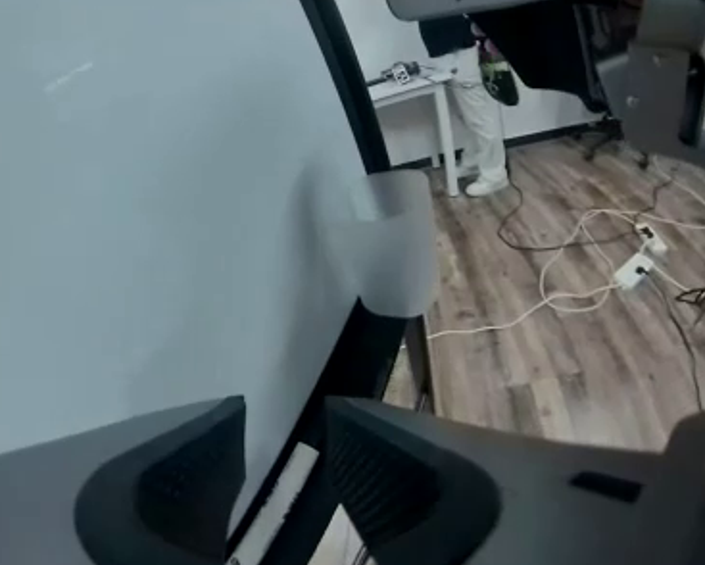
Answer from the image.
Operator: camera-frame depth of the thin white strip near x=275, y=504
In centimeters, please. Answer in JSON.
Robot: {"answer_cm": 16.4}
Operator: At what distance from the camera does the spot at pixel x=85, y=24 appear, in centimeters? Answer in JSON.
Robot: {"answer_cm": 5.5}
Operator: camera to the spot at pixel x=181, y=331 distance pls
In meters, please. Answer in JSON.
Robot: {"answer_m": 0.115}
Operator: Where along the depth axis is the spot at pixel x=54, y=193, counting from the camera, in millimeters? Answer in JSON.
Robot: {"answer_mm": 62}
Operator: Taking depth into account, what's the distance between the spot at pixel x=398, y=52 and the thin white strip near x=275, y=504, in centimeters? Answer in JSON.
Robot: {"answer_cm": 245.5}
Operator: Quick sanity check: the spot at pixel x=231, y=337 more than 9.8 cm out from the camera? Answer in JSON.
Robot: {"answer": true}
